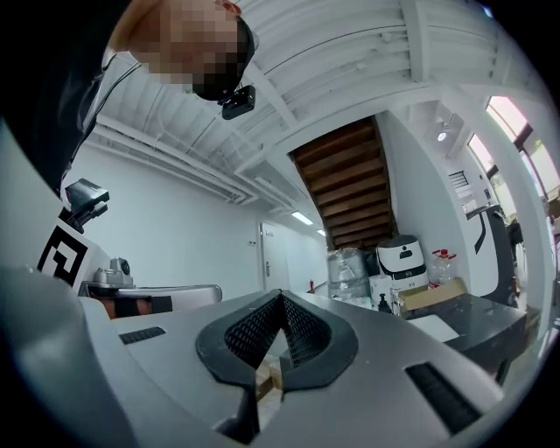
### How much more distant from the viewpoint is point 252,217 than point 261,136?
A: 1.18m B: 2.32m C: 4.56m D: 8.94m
A

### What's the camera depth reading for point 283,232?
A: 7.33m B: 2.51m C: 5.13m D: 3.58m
D

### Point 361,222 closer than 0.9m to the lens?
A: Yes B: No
B

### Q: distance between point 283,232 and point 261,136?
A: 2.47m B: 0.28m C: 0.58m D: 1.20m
A

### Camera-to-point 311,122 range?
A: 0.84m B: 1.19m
B

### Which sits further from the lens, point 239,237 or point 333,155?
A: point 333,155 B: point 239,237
B

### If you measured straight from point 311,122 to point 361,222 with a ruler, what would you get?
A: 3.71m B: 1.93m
B

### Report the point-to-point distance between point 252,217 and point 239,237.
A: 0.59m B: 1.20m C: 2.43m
A

